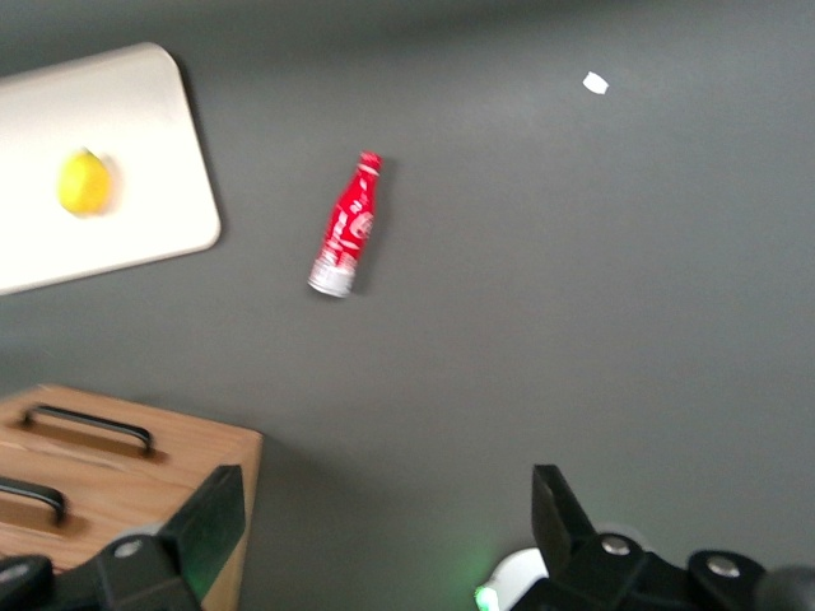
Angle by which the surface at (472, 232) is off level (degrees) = 0
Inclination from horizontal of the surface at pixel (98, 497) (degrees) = 87
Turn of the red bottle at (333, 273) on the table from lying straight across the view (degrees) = 70
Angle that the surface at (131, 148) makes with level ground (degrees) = 0
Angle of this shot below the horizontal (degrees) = 81
